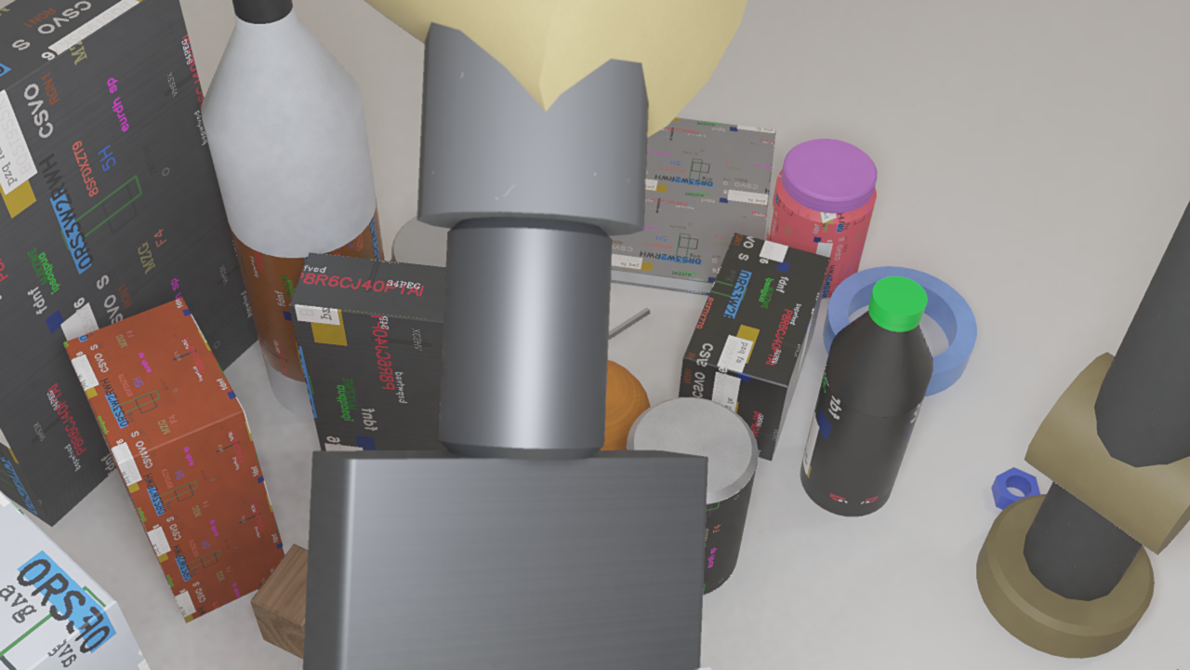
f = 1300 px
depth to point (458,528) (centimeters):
30.5
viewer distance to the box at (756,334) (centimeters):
82.3
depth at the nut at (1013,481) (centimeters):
84.1
